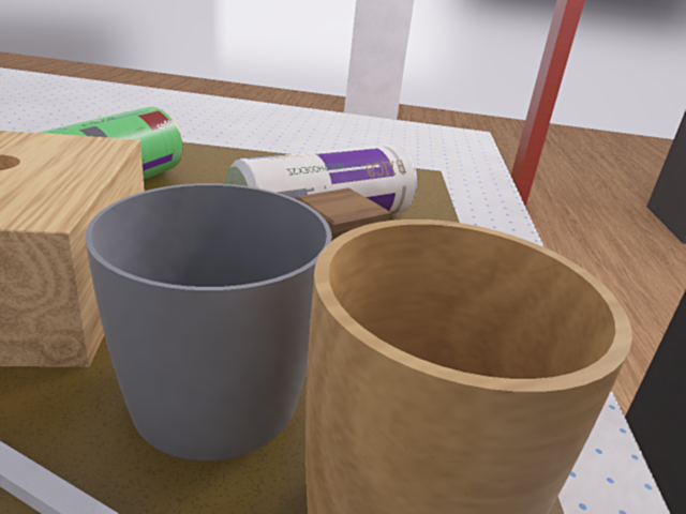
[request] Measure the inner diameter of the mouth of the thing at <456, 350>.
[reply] 7.3 centimetres
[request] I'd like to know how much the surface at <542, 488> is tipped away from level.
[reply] 88°
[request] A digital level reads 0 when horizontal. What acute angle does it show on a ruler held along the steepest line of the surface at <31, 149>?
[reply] 0°
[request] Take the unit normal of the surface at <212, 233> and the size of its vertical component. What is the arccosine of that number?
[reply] 87°
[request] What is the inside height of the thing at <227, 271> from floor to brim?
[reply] 7.9 centimetres
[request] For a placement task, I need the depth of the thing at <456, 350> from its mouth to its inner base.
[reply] 9.6 centimetres
